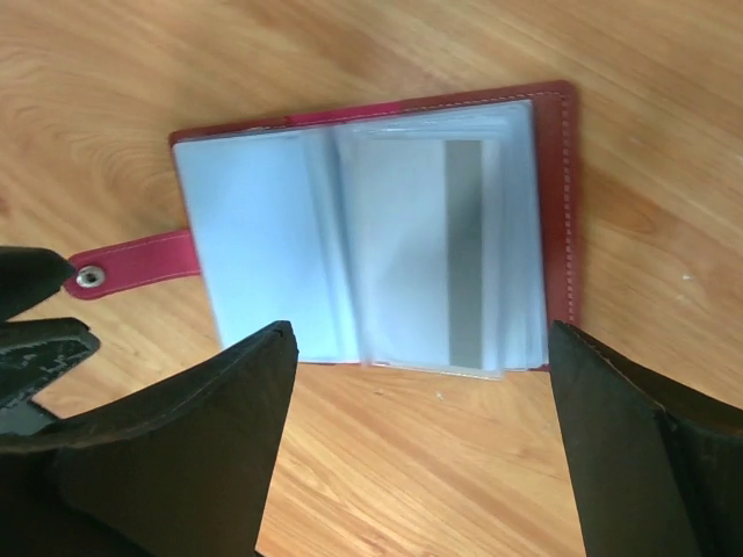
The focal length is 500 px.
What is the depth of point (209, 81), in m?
0.192
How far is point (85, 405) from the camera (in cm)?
28.2
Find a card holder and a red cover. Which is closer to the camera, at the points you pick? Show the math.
Card holder: pixel (332, 238), depth ≈ 18.9 cm
Red cover: pixel (150, 260), depth ≈ 21.7 cm
Depths: 18.9 < 21.7
Answer: card holder
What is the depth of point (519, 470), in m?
0.215
